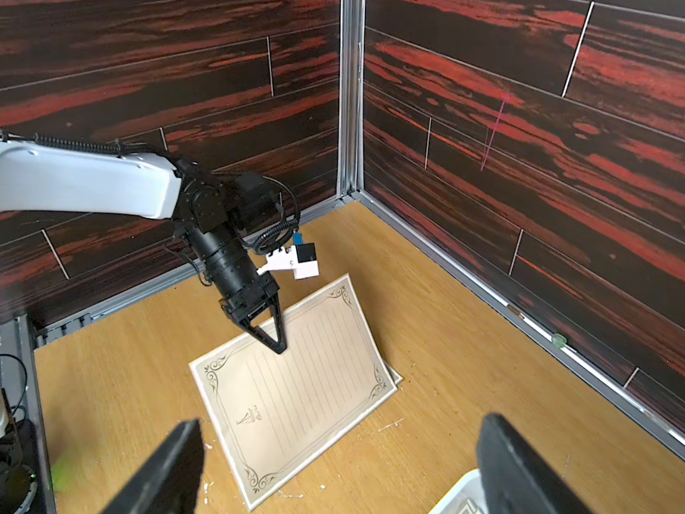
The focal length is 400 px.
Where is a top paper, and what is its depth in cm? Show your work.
Position in the image: (285, 403)
Edge pixels: (218, 437), (376, 348)
Size in the image = √((376 − 218)² + (437 − 348)²) = 181 px
True size ≈ 25.3 cm
Depth = focal length × true size ÷ size in the image = 400 × 25.3 ÷ 181 = 55.9 cm
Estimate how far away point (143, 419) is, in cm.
59.1
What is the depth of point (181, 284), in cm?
79.3
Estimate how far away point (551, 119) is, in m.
0.570
